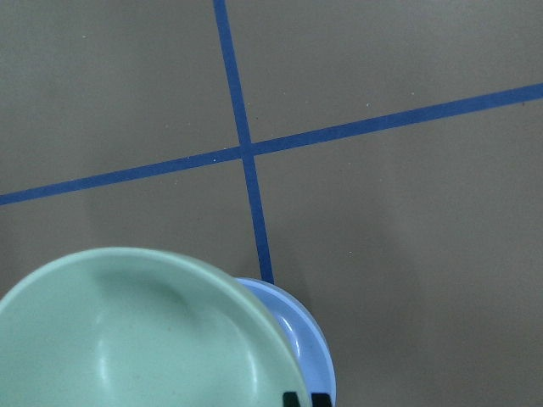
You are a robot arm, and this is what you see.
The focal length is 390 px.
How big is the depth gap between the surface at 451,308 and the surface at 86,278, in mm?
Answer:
101
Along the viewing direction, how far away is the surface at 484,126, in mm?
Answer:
269
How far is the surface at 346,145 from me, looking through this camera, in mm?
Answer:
292
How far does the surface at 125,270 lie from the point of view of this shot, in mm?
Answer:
178
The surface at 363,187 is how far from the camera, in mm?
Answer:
290
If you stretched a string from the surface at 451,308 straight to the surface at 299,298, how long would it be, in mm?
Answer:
110
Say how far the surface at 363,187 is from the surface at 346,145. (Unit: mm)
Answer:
34
